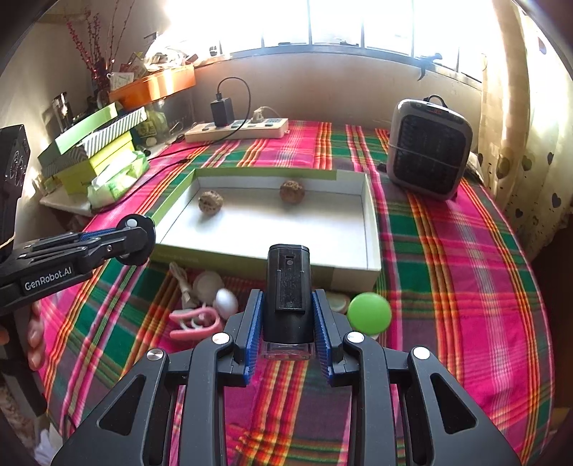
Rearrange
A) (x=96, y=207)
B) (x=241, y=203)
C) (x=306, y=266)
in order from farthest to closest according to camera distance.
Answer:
(x=96, y=207), (x=241, y=203), (x=306, y=266)

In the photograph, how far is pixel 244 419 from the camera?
118mm

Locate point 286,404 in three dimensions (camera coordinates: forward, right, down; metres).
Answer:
(0.126, 0.001, 0.117)

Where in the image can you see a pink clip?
(210, 330)

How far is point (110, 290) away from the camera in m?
0.20

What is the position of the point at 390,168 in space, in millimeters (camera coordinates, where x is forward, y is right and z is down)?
(280, 153, -104)

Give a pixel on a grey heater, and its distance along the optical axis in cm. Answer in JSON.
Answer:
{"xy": [428, 154], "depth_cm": 22.9}

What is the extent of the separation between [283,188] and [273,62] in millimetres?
484

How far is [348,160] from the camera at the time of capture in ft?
1.12

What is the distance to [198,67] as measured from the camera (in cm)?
50.0

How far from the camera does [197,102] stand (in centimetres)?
57.9

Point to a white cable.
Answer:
(183, 283)

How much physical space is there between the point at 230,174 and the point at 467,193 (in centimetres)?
40.2

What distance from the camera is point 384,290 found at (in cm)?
18.4

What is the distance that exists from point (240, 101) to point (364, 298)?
65.6 cm

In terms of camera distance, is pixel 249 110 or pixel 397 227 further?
pixel 249 110

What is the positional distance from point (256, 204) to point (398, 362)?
0.24m

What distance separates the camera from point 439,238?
0.22m

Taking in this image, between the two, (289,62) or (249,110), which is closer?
(289,62)

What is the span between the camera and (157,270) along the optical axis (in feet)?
0.71
